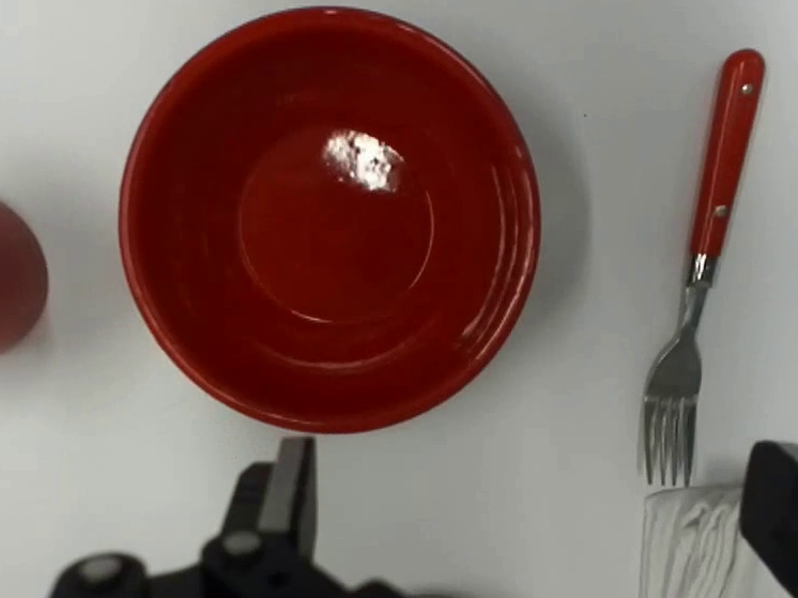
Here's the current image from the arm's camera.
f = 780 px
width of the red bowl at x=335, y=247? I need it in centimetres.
15.9 centimetres
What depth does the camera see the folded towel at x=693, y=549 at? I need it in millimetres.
383 millimetres
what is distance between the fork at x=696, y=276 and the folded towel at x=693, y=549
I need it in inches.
5.2 inches
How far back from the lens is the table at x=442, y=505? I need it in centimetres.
39.0 centimetres
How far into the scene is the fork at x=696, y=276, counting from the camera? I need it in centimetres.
35.4 centimetres
